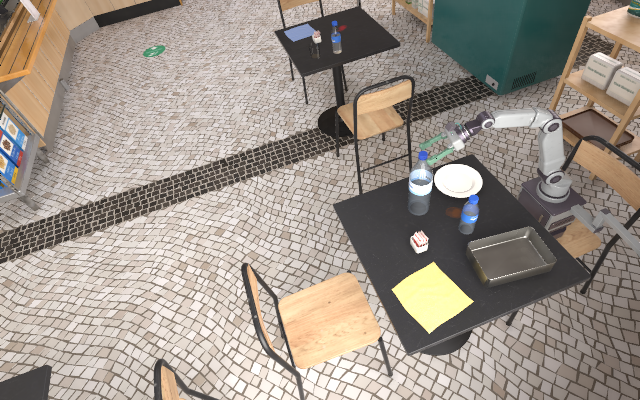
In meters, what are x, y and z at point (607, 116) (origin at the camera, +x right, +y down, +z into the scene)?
(1.995, -0.579, 2.620)

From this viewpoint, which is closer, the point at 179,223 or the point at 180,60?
the point at 179,223

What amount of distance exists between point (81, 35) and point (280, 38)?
3.946 metres

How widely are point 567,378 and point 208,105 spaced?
3.426 m

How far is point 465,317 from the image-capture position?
1.269 meters

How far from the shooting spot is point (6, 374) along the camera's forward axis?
215.3 centimetres

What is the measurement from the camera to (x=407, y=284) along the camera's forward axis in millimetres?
1374

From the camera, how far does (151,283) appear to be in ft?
7.948

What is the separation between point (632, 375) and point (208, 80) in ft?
13.186

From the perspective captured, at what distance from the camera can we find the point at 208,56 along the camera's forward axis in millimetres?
4342

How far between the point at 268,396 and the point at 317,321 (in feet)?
1.906

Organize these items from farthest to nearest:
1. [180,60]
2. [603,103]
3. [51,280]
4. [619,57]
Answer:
[180,60] > [619,57] > [51,280] > [603,103]

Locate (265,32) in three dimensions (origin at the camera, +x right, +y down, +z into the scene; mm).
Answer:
(-655, -2012, 4537)

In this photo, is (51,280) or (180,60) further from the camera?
(180,60)

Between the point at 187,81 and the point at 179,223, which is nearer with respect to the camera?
the point at 179,223

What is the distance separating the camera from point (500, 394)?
1.754 metres

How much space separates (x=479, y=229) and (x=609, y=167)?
65.1 cm

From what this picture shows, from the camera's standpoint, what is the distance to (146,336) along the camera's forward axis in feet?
7.174

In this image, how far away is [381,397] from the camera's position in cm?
181.4

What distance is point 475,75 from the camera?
3.299 meters

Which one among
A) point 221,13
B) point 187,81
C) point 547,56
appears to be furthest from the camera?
point 221,13

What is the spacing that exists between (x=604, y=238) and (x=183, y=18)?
17.514 feet

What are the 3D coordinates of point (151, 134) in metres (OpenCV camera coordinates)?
(-1.558, -0.606, 3.493)
